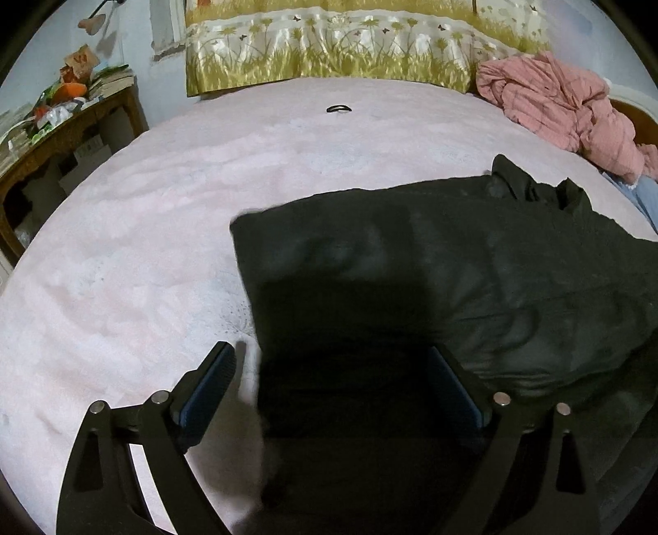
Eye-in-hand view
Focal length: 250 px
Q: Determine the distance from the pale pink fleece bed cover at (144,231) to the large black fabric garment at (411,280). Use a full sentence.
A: The direct distance between the pale pink fleece bed cover at (144,231) and the large black fabric garment at (411,280) works out to 24.3 centimetres.
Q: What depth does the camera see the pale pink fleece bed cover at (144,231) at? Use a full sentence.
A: The depth of the pale pink fleece bed cover at (144,231) is 20.2 centimetres.
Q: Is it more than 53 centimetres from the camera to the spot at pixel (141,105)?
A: Yes.
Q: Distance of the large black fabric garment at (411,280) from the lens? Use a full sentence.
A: The large black fabric garment at (411,280) is at a depth of 11.7 centimetres.
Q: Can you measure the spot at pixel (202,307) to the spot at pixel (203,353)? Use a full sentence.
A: The vector from the spot at pixel (202,307) to the spot at pixel (203,353) has a length of 3.2 centimetres.
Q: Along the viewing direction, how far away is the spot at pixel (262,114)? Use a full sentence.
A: Looking through the camera, the spot at pixel (262,114) is about 43.5 centimetres away.
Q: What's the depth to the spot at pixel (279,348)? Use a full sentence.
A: In camera coordinates, the spot at pixel (279,348) has a depth of 10.9 centimetres.
